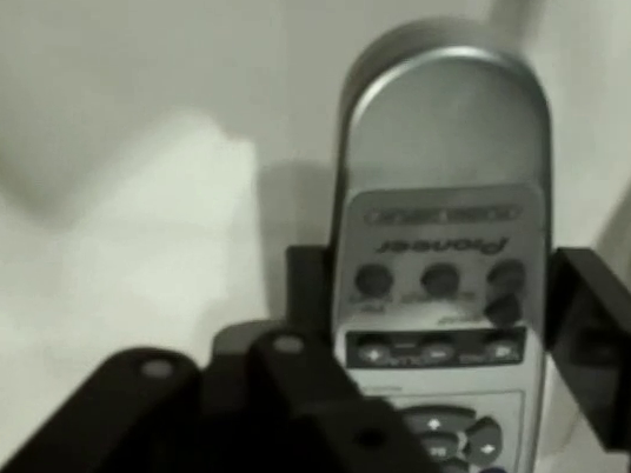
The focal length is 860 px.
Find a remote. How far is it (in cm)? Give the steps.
Pixel: (444, 141)
Endpoints: (332, 249), (547, 260)
Span in pixels = sqrt((547 - 332)^2 + (260 - 249)^2) = 215 px
Actual span: about 4.0 cm
Distance from the camera = focal length * actual span / span in pixels = 860 * 4.0 / 215 = 16.0 cm
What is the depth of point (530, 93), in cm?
14.7
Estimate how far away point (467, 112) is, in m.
0.148
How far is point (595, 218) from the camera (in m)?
0.259
